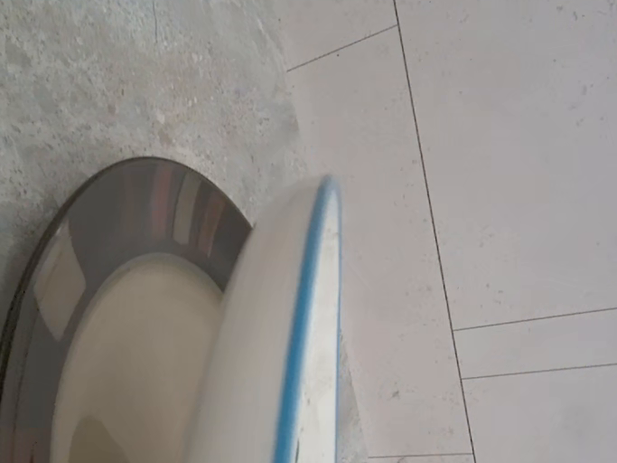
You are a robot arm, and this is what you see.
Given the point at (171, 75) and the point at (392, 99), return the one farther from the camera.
point at (392, 99)
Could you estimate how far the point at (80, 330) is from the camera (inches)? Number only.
7
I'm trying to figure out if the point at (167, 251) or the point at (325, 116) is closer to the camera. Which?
point at (167, 251)
